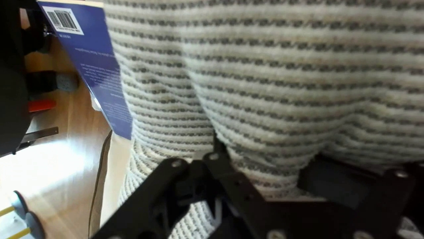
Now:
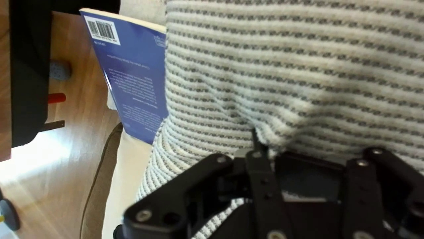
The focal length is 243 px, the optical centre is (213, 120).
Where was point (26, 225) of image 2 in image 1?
[50, 236]
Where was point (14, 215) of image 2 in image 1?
[39, 227]
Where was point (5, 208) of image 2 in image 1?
[30, 220]
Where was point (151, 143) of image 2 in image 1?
hidden
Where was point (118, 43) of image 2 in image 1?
[81, 33]
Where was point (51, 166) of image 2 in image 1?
[68, 177]
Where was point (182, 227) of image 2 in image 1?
on the gripper
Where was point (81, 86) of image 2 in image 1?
[88, 96]
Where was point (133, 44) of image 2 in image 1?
[95, 32]
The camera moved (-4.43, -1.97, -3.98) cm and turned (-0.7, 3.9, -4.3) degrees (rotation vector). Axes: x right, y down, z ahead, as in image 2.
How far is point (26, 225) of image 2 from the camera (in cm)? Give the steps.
In image 1: (50, 236)
Lens distortion: small
Without the rotation = (50, 236) rotated by (0.7, -3.9, 4.3) degrees = (17, 225)
Parallax in x = 17 - 26 = -9 px, too small to triangulate
Estimated depth: about 222.8 cm
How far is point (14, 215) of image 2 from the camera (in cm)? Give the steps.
In image 1: (39, 227)
Lens distortion: small
Without the rotation = (39, 227) rotated by (0.7, -3.9, 4.3) degrees = (6, 215)
Parallax in x = 6 - 14 = -8 px, too small to triangulate
Estimated depth: about 228.8 cm
